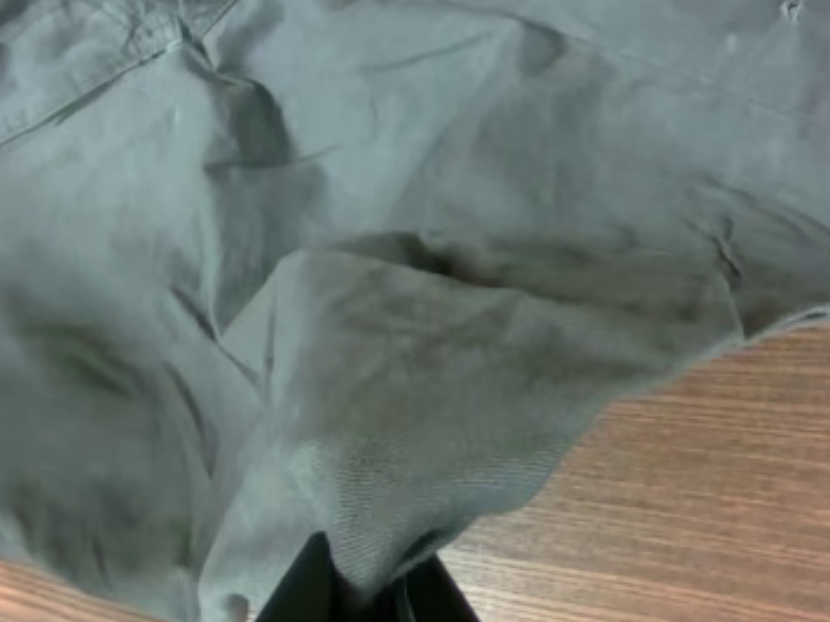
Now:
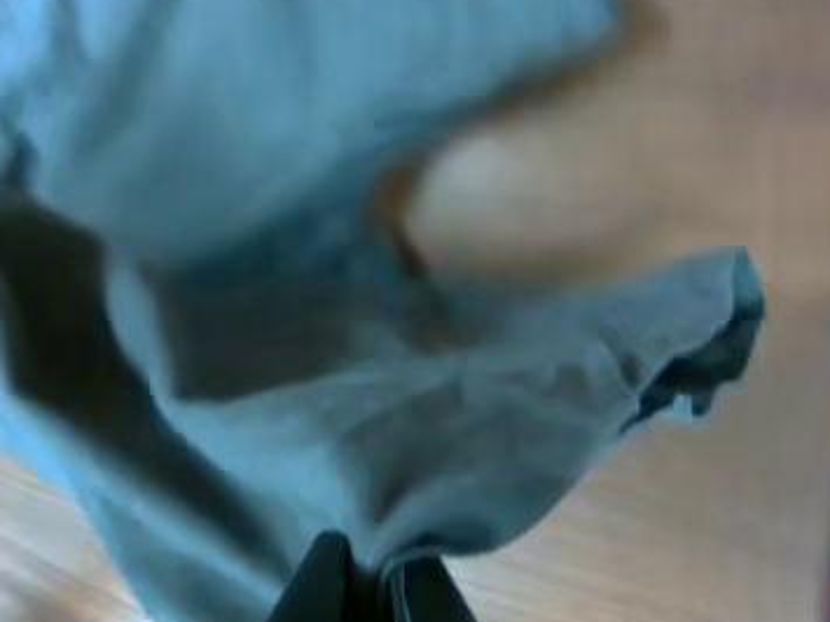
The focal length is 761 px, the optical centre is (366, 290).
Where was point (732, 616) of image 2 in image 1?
out of view
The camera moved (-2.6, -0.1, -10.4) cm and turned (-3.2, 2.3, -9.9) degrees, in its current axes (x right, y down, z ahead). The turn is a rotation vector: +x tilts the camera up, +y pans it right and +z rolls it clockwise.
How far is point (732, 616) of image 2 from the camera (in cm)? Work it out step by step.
In image 1: out of view, so can't triangulate
Depth by eye ≈ 33.4 cm
